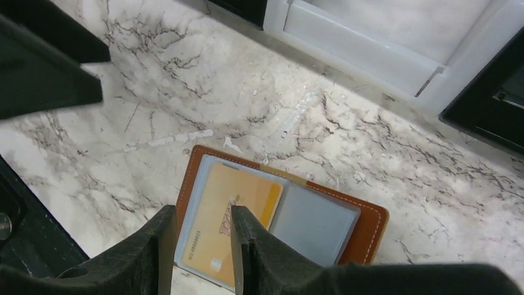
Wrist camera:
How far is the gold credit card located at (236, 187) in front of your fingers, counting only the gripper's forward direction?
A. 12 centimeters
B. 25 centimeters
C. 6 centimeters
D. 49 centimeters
C
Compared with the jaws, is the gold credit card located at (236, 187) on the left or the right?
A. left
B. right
B
